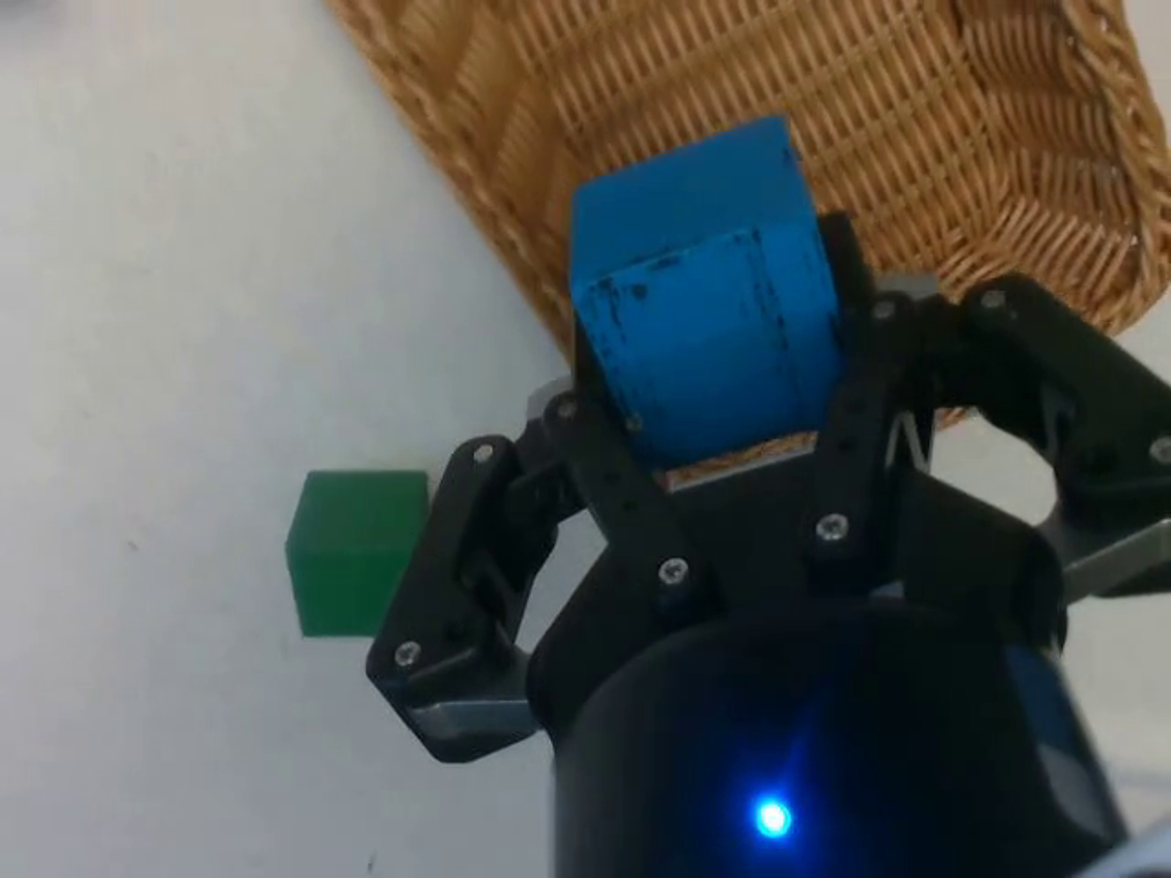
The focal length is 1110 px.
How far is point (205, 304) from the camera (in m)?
0.421
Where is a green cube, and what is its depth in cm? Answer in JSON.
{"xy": [359, 520], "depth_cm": 44.4}
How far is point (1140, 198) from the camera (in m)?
0.344
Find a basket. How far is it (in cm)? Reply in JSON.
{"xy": [985, 136], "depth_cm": 37.9}
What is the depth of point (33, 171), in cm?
39.0
